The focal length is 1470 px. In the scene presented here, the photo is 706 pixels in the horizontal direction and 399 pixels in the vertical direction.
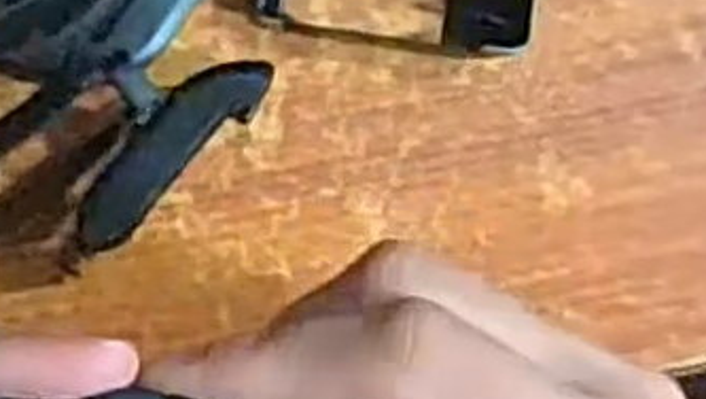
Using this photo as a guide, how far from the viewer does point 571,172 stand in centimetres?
31.1

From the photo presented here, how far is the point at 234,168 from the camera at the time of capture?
30.2 cm

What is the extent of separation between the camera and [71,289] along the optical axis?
0.297 m

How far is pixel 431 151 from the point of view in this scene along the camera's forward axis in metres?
0.307

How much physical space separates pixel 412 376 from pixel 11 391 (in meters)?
0.058

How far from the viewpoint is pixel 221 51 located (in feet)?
0.994

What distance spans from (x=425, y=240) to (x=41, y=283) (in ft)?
0.257

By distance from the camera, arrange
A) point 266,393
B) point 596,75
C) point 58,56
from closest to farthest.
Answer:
point 266,393, point 58,56, point 596,75

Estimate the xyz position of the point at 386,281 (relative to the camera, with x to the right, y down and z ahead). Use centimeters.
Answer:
(0.5, 1.2, 22.3)

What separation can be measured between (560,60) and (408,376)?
0.407 ft

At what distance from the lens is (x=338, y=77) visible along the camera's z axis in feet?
1.000

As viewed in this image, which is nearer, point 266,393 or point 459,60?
point 266,393

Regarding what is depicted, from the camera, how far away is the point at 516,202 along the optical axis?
1.014ft

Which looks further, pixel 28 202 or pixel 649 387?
pixel 28 202

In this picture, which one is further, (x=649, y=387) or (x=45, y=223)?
(x=45, y=223)

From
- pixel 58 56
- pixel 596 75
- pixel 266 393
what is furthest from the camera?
pixel 596 75

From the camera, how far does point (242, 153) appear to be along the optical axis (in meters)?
0.302

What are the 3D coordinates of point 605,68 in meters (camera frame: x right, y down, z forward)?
(0.054, -0.028, 0.314)

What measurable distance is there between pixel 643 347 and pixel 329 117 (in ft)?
0.267

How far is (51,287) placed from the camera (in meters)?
0.296

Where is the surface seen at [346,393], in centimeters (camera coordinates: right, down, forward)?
(-0.1, 2.8, 21.0)

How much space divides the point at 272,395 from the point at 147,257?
9.3 centimetres

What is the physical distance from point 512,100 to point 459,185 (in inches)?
0.85
